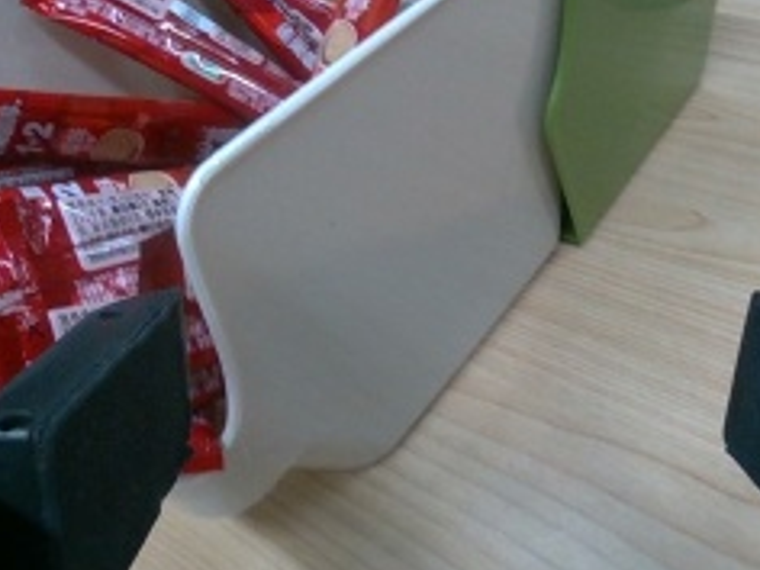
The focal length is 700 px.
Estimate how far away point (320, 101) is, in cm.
11.2
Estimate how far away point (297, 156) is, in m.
0.112
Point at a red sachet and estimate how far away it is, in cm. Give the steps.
Position in the image: (40, 127)
Edges: (65, 159), (69, 94)
Span in pixels = √((69 - 65)² + (159 - 94)²) = 65 px
True span ≈ 1.8 cm
Distance = focal length · true span / span in pixels = 700 · 1.8 / 65 = 19.4 cm
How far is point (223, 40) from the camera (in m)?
0.207
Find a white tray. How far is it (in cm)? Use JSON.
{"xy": [368, 227], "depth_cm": 13.8}
